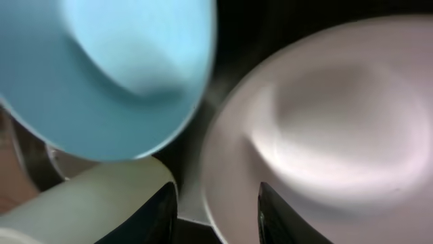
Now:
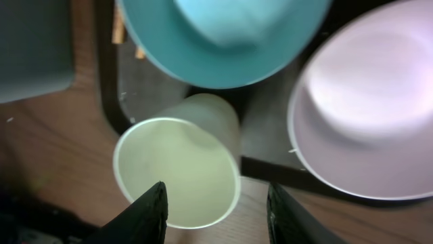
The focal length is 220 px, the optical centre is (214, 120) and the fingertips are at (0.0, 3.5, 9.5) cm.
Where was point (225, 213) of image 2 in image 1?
out of view
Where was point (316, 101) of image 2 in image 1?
[266, 157]
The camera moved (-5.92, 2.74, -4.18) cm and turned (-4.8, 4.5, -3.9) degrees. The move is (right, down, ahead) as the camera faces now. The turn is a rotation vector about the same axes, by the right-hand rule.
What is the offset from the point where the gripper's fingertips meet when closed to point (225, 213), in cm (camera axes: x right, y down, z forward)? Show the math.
Match in image 1: out of view, so can't triangulate
Depth by eye ~ 12.6 cm
Right of the camera = (x - centre x) * depth / focal length = (225 - 214) * 12.6 / 220 = 0.6 cm
Down from the camera = (y - centre y) * depth / focal length = (213 - 120) * 12.6 / 220 = 5.3 cm
Offset = (right, down, depth) - fingertips = (0.6, 5.3, 12.6) - (0.0, 3.5, 9.5) = (0.6, 1.8, 3.1) cm
Is that point where the fingertips would close? no
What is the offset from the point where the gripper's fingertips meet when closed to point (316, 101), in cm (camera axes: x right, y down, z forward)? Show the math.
Match in image 1: (266, 157)
Lens distortion: small
Corrected for the turn = (266, 157) rotated by (4.8, -4.5, 3.9) degrees = (246, 141)
Parallax in x = 246 - 316 = -70 px
Pixels from centre = 246 - 214 = 32 px
Depth = (focal length * move right - pixels from centre * move ahead) / parallax = (220 * (-5.92) - 32 * (-4.18)) / (-70) = (-1302.4 - (-133.76)) / (-70) = -1168.64 / (-70) = 16.7 cm
Right of the camera = (x - centre x) * depth / focal length = (316 - 214) * 16.7 / 220 = 7.7 cm
Down from the camera = (y - centre y) * depth / focal length = (101 - 120) * 16.7 / 220 = -1.4 cm
Offset = (right, down, depth) - fingertips = (7.7, -1.4, 16.7) - (0.0, 3.5, 9.5) = (7.7, -4.9, 7.2) cm
Is that point where the fingertips would close? no
